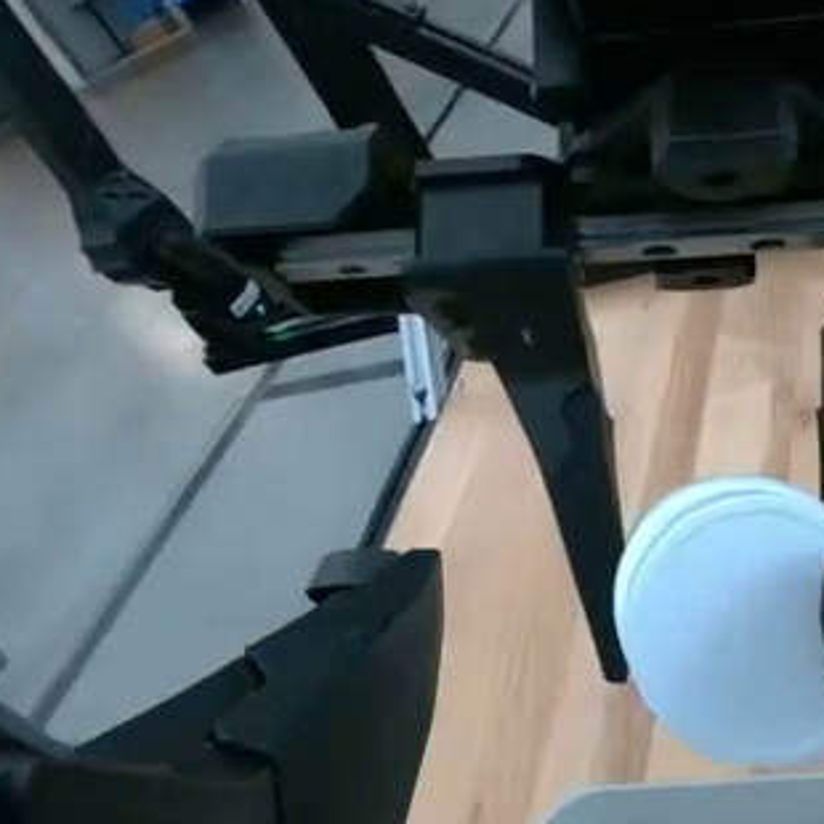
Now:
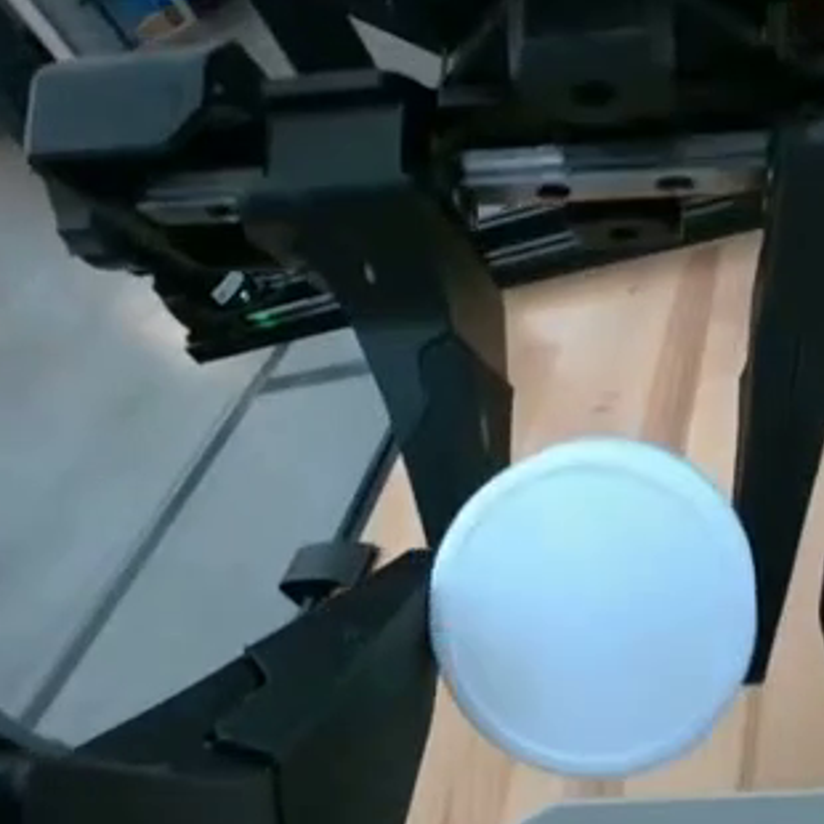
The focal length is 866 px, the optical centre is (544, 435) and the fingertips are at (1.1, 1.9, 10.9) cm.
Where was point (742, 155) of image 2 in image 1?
out of view
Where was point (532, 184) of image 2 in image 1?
[640, 246]
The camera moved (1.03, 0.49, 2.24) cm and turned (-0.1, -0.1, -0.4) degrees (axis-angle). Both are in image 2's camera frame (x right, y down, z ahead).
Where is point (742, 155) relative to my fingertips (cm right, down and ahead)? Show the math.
Match in image 1: out of view, so can't triangulate
Depth ≈ 13.3 cm
Right of the camera = (x - centre x) × depth / focal length = (742 - 544) × 13.3 / 866 = 3.0 cm
Down from the camera = (y - centre y) × depth / focal length = (155 - 435) × 13.3 / 866 = -4.3 cm
From the fingertips = (right, down, depth) - fingertips = (3.0, -4.3, 13.3) - (1.1, 1.9, 10.9) = (1.9, -6.2, 2.4) cm
Between the fingers? no
